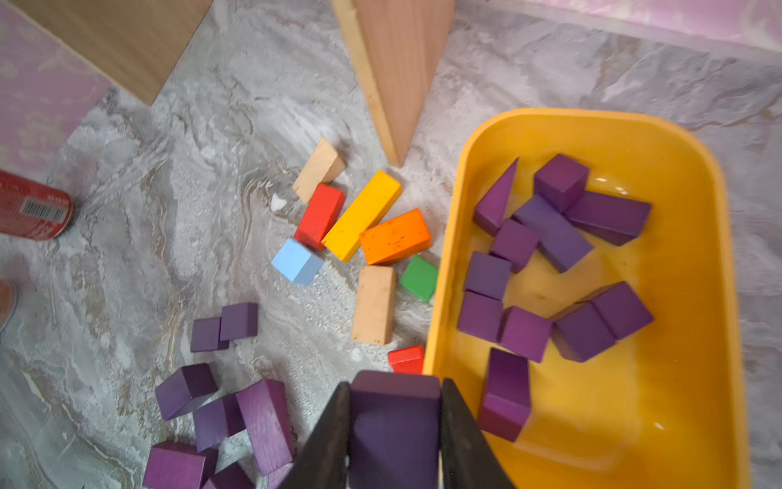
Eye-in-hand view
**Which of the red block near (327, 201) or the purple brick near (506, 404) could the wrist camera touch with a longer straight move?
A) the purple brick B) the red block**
B

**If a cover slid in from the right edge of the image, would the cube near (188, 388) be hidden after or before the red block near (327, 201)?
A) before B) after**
B

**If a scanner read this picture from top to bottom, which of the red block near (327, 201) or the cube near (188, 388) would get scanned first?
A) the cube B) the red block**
B

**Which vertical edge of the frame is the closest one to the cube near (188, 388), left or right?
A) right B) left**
B

